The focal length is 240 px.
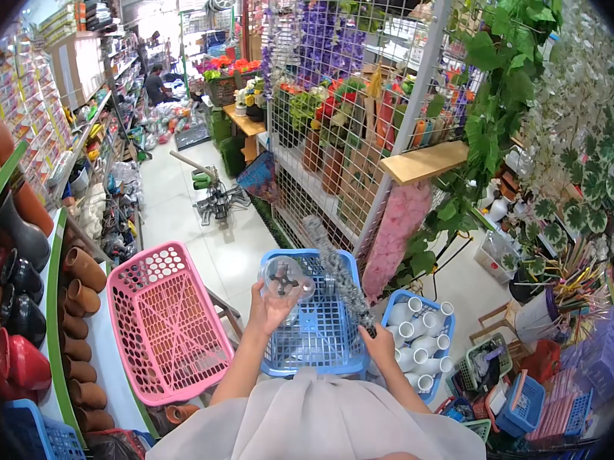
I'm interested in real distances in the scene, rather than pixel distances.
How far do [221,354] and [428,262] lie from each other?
885 mm

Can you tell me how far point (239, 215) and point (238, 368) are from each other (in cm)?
162.9

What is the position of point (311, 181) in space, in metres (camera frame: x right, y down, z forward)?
(0.019, -0.232, 1.105)

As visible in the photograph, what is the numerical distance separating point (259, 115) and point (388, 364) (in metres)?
1.912

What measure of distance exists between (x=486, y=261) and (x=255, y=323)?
7.050ft

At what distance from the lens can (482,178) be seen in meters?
0.607

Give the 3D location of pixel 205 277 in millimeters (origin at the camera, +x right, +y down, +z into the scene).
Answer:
(-729, 344, 1562)

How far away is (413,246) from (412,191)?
0.326m

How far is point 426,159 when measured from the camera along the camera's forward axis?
1.785 ft

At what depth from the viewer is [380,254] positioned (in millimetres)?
788

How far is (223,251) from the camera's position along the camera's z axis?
1.717 metres

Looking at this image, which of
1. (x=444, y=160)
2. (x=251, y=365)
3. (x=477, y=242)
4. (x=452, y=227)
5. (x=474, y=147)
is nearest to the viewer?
(x=251, y=365)

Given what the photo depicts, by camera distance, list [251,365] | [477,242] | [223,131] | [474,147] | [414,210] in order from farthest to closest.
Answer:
[223,131] > [477,242] > [414,210] > [474,147] > [251,365]

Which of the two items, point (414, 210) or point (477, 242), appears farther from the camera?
point (477, 242)

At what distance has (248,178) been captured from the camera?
54.14 inches

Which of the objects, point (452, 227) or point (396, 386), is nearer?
point (396, 386)

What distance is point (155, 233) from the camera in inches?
69.38

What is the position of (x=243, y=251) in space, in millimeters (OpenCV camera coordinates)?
(-484, 167, 1740)

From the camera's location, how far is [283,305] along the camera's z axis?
19.22 inches

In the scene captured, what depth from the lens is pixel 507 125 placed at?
1.563ft

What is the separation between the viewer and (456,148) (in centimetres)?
59.6

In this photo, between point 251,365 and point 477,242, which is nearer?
point 251,365

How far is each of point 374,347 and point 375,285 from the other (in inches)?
17.16
